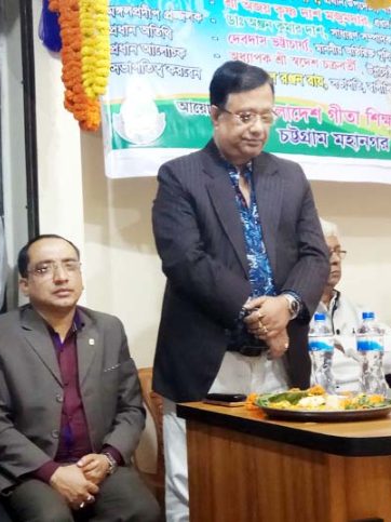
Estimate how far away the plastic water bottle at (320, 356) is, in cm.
225.6
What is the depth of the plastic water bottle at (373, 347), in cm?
218.2
